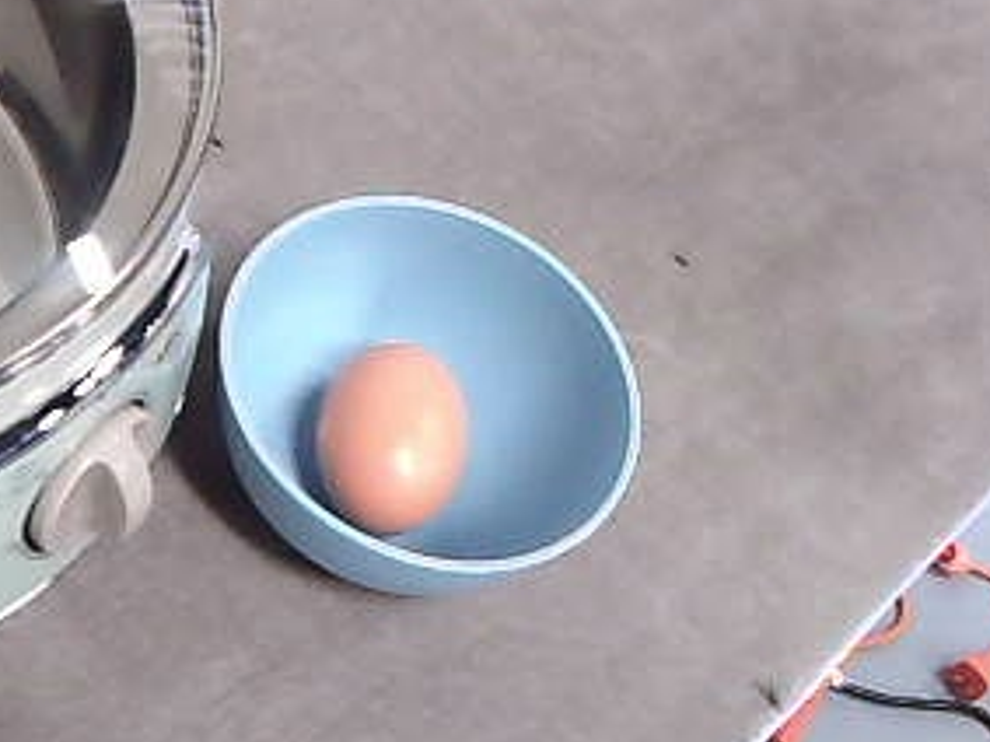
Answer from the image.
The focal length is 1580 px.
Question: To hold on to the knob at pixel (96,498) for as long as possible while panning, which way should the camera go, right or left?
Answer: left

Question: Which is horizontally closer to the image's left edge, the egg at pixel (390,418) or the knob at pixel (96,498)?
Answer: the knob

